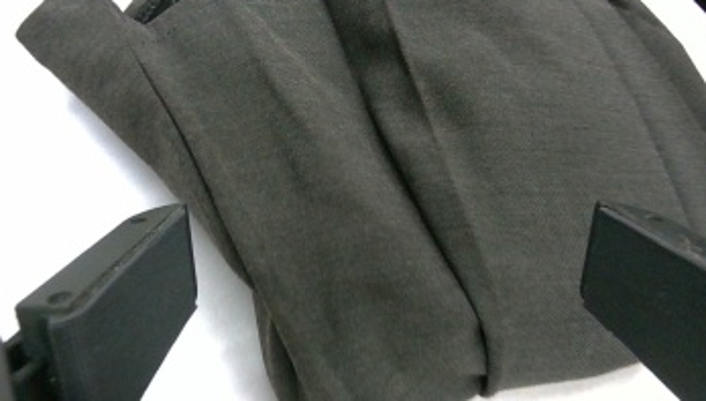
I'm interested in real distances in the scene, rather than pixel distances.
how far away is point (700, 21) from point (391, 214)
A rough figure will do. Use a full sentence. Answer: The distance of point (391, 214) from point (700, 21) is about 45 centimetres.
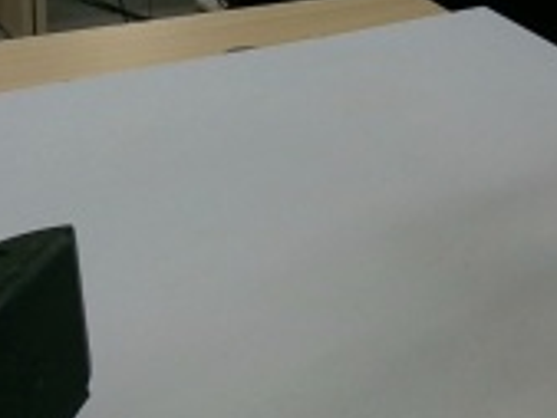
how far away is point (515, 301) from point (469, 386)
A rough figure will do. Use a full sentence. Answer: The distance of point (469, 386) from point (515, 301) is about 7 centimetres.
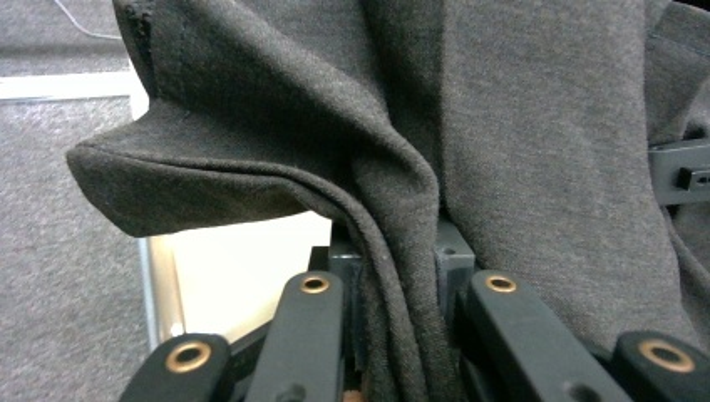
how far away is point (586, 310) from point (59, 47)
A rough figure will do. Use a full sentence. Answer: The distance of point (59, 47) from point (586, 310) is about 139 centimetres.
